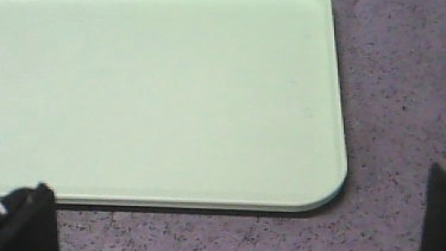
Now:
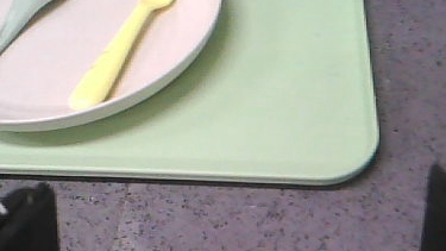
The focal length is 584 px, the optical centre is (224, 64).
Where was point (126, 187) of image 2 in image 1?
[111, 215]
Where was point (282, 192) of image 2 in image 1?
[258, 219]
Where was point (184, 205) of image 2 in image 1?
[166, 231]
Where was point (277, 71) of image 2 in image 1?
[256, 113]
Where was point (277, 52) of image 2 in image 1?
[256, 96]
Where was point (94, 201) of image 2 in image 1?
[80, 228]
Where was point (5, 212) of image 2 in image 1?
on the gripper
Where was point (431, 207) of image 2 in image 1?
on the gripper
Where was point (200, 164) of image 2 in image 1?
[181, 194]
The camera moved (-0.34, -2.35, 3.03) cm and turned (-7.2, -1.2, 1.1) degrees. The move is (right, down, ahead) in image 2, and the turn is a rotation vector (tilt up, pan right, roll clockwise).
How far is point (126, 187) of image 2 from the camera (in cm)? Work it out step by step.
In image 1: (111, 215)
Lens distortion: small
Without the rotation = (111, 215) rotated by (7.2, 1.2, -1.1) degrees = (128, 140)
Disparity in y = 140 - 187 = -47 px
Pixels from centre = 140 - 64 = 76 px
Depth = (focal length · move down - pixels from centre · move ahead) / disparity = (584 · (-2.35) - 76 · 3.03) / (-47) = (-1372.4 - 230.28) / (-47) = -1602.68 / (-47) = 34.1 cm
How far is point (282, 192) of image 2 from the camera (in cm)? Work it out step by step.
In image 1: (258, 219)
Lens distortion: small
Without the rotation = (258, 219) rotated by (7.2, 1.2, -1.1) degrees = (272, 142)
Disparity in y = 142 - 192 = -50 px
Pixels from centre = 142 - 64 = 78 px
Depth = (focal length · move down - pixels from centre · move ahead) / disparity = (584 · (-2.35) - 78 · 3.03) / (-50) = (-1372.4 - 236.34) / (-50) = -1608.74 / (-50) = 32.2 cm
